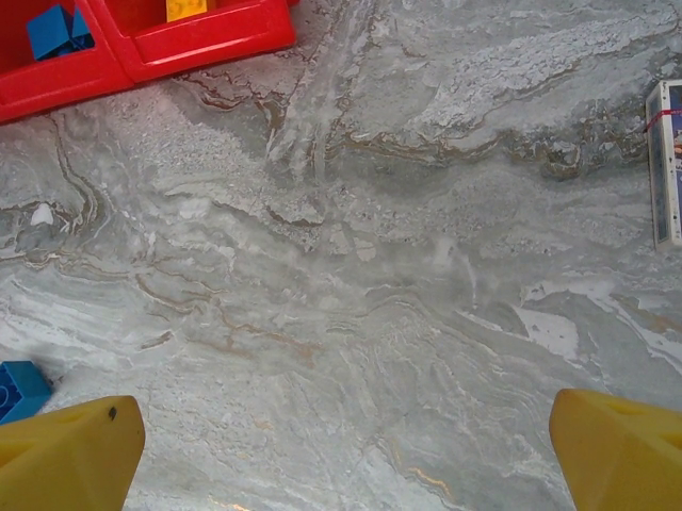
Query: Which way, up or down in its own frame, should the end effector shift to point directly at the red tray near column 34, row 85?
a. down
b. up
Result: b
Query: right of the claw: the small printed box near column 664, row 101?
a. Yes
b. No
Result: a
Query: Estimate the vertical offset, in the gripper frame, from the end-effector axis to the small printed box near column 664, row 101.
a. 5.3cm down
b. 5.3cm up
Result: b
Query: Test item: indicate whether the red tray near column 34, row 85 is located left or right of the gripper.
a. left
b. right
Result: a
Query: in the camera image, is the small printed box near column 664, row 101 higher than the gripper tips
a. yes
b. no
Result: a
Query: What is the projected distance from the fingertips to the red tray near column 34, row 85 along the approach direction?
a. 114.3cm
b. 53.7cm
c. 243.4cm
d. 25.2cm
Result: d
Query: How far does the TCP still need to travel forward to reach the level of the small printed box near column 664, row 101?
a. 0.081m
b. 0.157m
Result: b
